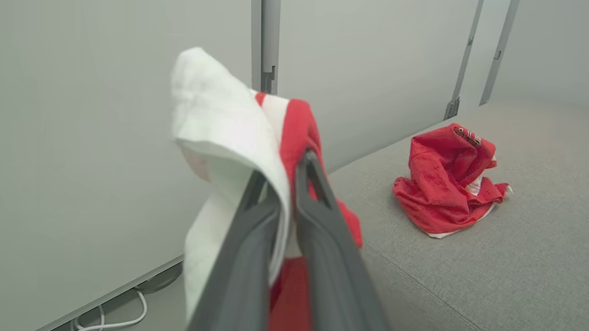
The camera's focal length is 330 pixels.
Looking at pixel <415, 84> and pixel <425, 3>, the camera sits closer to pixel <425, 3>.
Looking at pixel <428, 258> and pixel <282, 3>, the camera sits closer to pixel <428, 258>.
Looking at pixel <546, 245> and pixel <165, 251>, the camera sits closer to pixel <546, 245>.
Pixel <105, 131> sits 567 mm from the camera.
